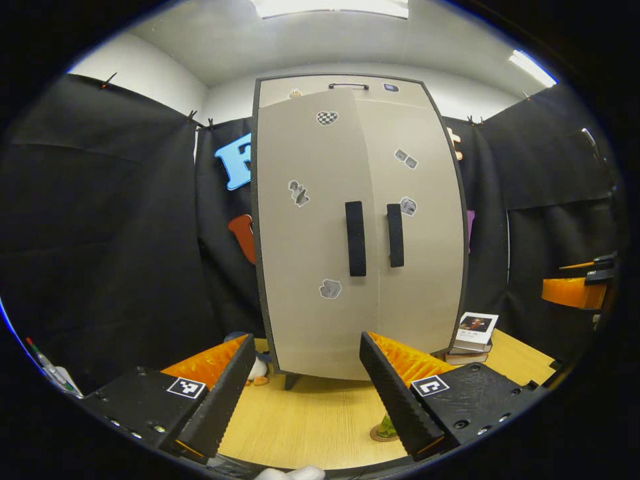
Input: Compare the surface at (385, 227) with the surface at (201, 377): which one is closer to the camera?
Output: the surface at (201, 377)
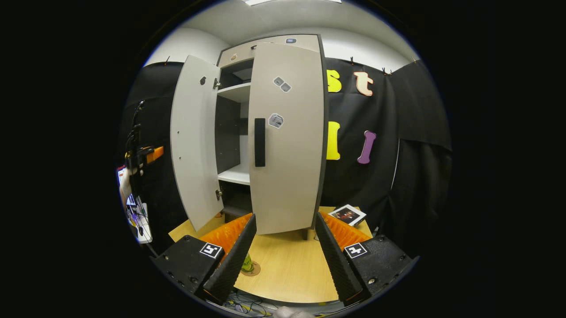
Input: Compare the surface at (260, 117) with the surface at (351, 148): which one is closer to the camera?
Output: the surface at (260, 117)
